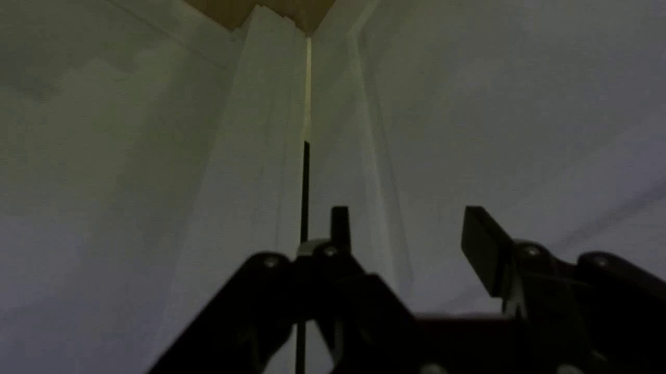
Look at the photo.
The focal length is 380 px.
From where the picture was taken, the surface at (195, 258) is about 16.2 inches away.
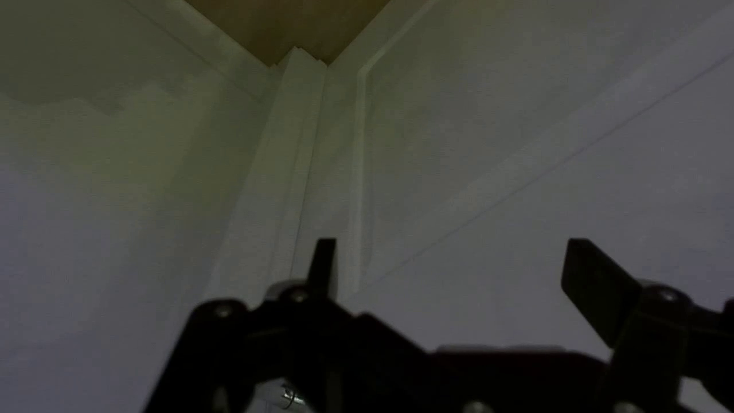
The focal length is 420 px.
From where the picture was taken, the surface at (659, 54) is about 15.6 inches away.
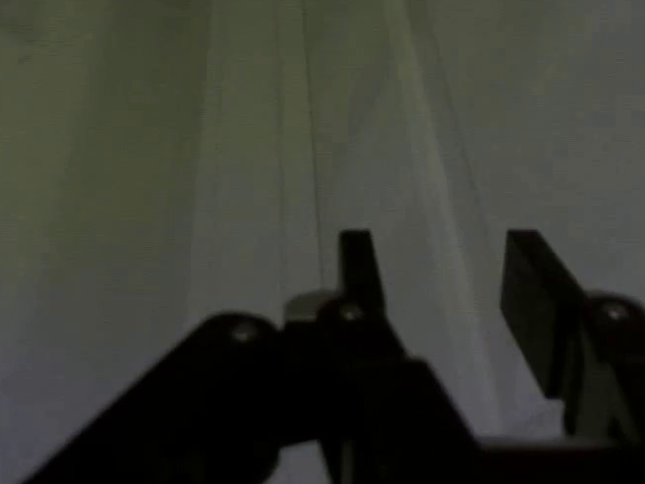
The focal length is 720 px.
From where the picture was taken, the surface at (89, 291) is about 23.2 inches away.
